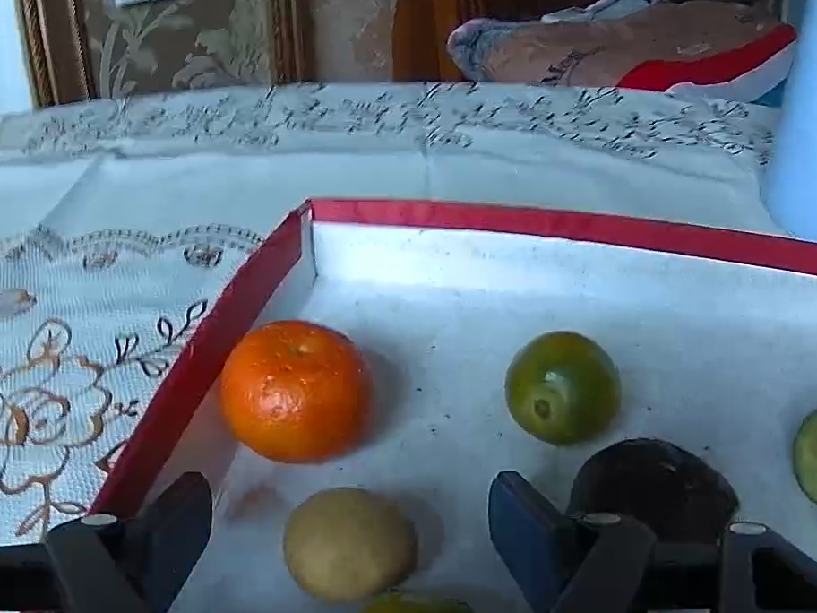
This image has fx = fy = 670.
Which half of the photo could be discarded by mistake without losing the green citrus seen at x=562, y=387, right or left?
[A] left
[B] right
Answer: A
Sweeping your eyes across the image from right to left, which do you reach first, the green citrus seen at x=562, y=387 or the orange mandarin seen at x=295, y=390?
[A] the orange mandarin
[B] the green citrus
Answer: B
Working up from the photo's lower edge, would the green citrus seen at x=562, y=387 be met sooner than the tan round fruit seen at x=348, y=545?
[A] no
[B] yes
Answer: A
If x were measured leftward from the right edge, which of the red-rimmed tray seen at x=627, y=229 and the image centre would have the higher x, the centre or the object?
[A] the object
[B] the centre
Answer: B
